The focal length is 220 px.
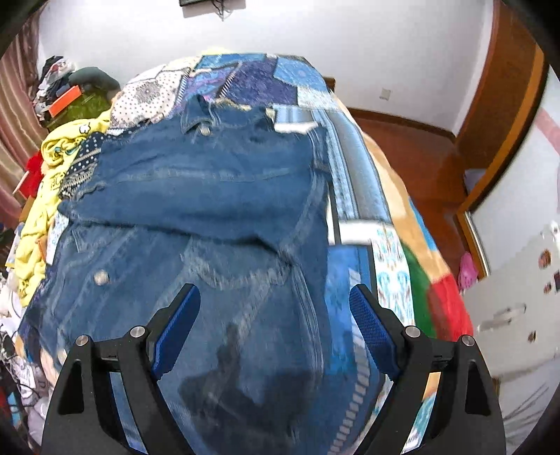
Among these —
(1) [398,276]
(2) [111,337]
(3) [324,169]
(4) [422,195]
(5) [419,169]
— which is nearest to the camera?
(2) [111,337]

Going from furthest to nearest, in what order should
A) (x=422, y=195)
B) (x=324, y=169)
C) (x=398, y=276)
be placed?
(x=422, y=195) → (x=324, y=169) → (x=398, y=276)

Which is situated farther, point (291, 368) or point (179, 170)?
point (179, 170)

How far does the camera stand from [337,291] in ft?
0.672

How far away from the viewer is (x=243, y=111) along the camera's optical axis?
389 millimetres

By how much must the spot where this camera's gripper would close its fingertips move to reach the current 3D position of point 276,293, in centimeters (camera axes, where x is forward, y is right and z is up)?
(4.0, 0.2, -1.3)

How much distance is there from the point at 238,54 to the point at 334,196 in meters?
0.795

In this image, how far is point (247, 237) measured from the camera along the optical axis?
8.79 inches

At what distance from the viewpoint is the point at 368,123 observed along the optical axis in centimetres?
140.1

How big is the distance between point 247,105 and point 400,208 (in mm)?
430

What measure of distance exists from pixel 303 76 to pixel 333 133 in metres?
0.414

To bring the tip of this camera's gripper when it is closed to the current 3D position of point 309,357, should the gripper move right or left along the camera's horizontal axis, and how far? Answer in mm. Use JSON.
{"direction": "right", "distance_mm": 27}

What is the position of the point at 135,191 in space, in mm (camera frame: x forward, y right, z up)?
(258, -195, 57)

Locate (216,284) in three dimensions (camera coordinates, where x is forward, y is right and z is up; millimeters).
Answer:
(170, -47, -43)

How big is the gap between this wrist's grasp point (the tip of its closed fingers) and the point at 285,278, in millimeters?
55

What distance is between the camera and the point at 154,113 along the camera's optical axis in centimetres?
52.9

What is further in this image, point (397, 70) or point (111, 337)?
point (397, 70)

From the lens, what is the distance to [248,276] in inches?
7.31

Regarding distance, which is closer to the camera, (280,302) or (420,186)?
(280,302)

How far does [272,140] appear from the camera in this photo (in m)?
0.356

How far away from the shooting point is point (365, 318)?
0.289ft

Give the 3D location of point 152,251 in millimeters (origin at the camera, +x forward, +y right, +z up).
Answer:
(206, -130, -22)

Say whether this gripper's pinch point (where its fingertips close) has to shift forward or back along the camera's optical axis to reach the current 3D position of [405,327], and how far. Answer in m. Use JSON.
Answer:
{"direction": "back", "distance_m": 0.060}

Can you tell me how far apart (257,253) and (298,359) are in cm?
11.0

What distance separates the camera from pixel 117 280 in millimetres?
159

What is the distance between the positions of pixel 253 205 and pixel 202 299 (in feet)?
0.393

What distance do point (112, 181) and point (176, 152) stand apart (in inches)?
4.85
